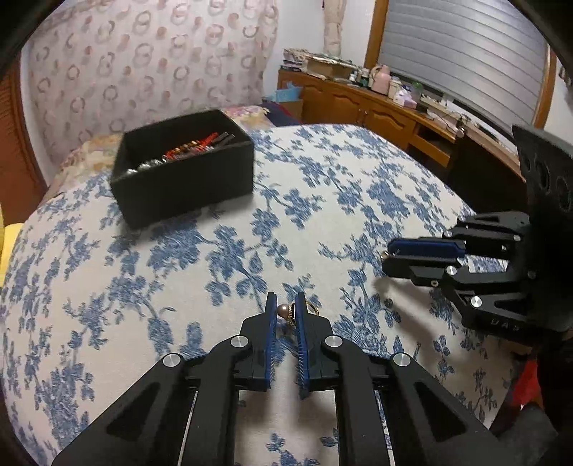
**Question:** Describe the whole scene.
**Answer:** A table with a blue and white floral cloth stands in a room with a patterned curtain, a window blind and wooden furniture. A black open box with red and shiny things inside sits toward the far side of the table. Black gripper fingers reach in from the bottom and from the right.

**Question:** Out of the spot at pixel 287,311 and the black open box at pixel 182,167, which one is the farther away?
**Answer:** the black open box

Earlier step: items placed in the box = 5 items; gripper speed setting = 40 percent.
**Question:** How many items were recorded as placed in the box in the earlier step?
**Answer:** 5 items

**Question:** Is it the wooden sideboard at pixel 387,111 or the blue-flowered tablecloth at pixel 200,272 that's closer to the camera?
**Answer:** the blue-flowered tablecloth

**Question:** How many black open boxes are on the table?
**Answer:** One

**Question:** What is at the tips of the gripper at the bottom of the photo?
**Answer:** A small, shiny, rounded object

